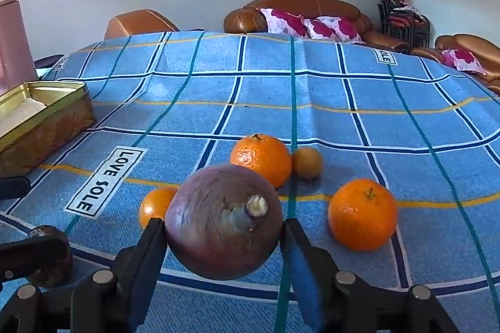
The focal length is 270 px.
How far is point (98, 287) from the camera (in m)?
0.07
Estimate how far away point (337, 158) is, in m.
0.23
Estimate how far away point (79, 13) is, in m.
1.98
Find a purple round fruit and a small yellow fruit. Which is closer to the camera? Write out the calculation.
Purple round fruit: pixel (224, 222), depth ≈ 9.5 cm
Small yellow fruit: pixel (305, 163), depth ≈ 19.6 cm
Comparison: 9.5 < 19.6
Closer to the camera: purple round fruit
